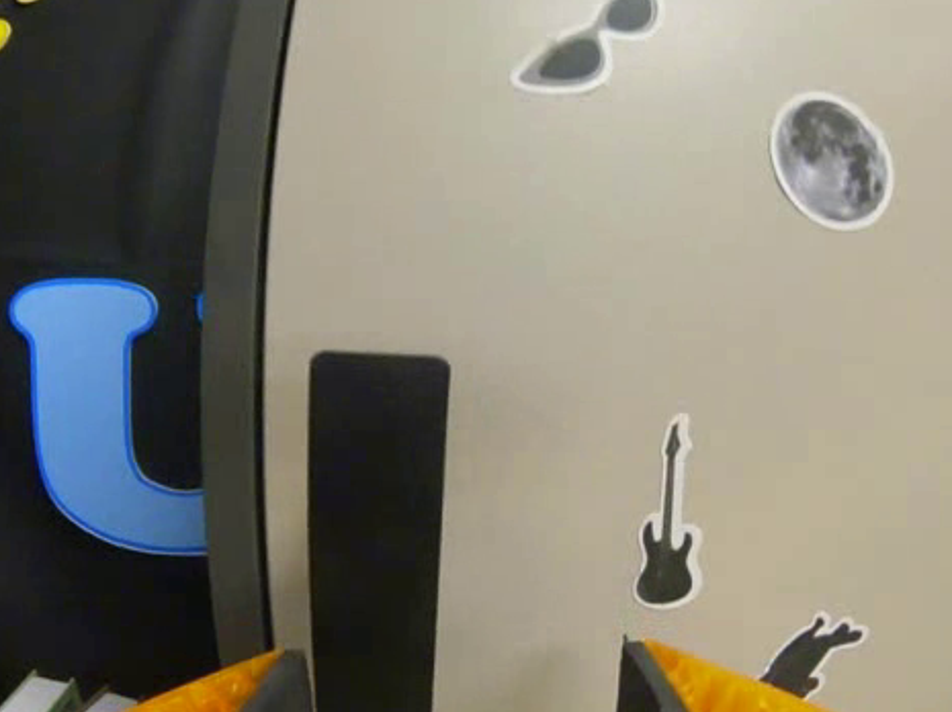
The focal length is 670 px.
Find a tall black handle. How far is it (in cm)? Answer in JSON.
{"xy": [377, 573], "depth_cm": 16.9}
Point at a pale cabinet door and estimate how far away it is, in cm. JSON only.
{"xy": [715, 432], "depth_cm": 17.4}
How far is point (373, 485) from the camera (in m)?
0.167
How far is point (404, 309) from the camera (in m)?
0.168
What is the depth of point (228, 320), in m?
0.165
